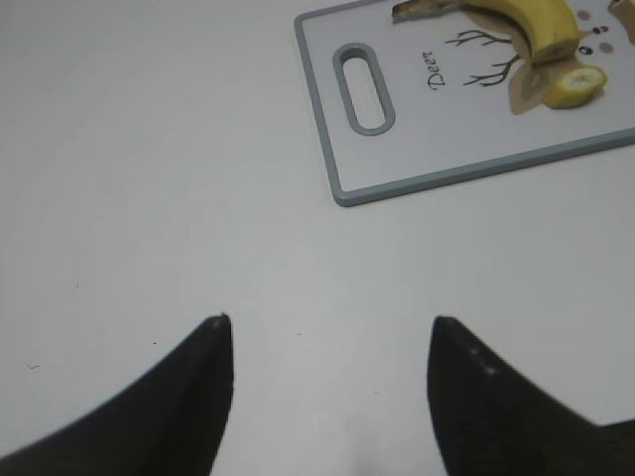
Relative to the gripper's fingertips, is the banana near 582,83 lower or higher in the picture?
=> higher
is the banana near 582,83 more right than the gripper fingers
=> yes
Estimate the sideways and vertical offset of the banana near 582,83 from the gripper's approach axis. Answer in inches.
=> right: 7.9 inches, up: 1.6 inches
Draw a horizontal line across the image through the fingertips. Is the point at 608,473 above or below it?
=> below
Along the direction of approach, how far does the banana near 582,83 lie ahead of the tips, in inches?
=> approximately 11.8 inches
